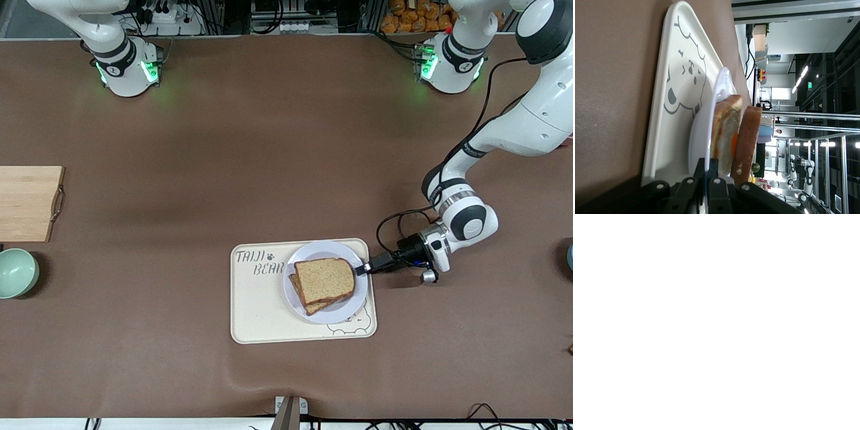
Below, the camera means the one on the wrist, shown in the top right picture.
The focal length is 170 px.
For this image, is the egg-filled slice at (725,129) less than 29 centimetres away from the camera?
a) No
b) Yes
Answer: b
Is the point at (704,94) nearer to the camera than the point at (679,145), or the other way round?
a) the point at (679,145)
b) the point at (704,94)
Answer: a
Which is further off, the point at (583,178) or the top slice at (749,139)?
a) the point at (583,178)
b) the top slice at (749,139)
Answer: b
So how far away from us is the tray at (675,67) in this picture?
a) 18 centimetres
b) 10 centimetres
Answer: a
Give me the range from the camera to the point at (736,64).
a) 122 centimetres
b) 54 centimetres
c) 81 centimetres
Answer: b
By how much does the camera's distance to the point at (785,112) exceed its distance to the point at (728,179)?
a) 190 centimetres
b) 127 centimetres
Answer: b
